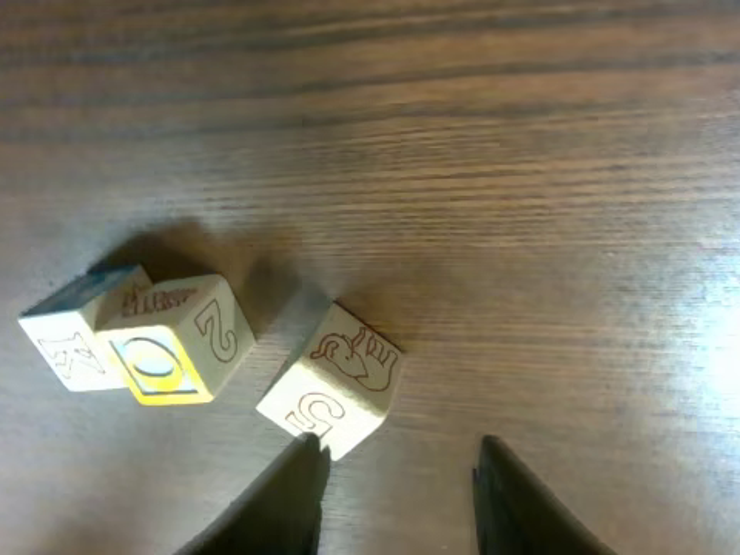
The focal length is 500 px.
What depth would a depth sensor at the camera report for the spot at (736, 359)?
approx. 13.3 centimetres
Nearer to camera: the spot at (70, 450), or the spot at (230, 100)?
the spot at (230, 100)
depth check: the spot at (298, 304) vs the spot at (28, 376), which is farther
the spot at (28, 376)
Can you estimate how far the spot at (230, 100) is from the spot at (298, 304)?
approx. 6.5 centimetres
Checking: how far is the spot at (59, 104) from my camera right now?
approx. 15.4 centimetres
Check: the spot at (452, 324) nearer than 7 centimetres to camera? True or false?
false
